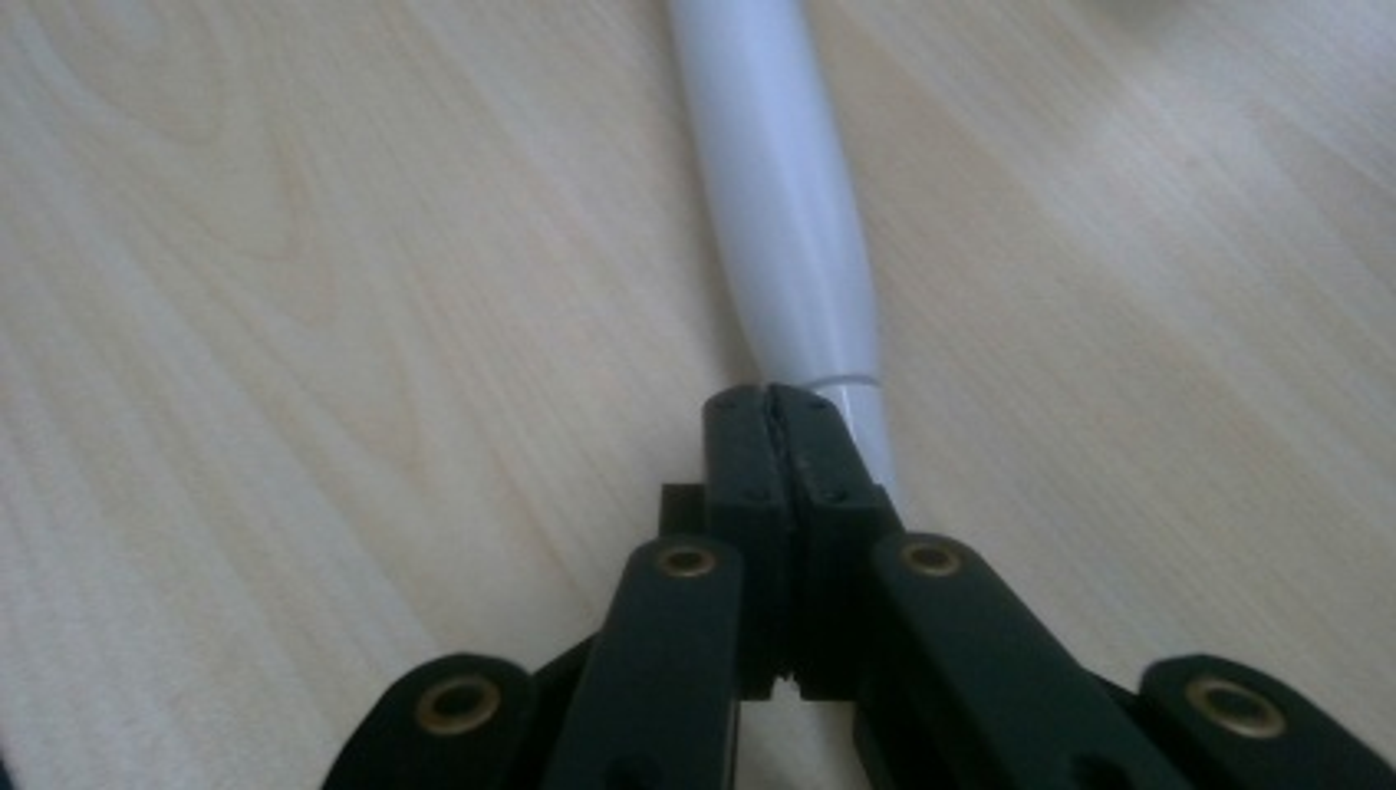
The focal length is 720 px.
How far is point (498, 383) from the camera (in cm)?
12.4
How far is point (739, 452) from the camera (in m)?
0.084
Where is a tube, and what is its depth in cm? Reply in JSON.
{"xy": [775, 182], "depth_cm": 10.6}
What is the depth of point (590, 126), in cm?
14.5
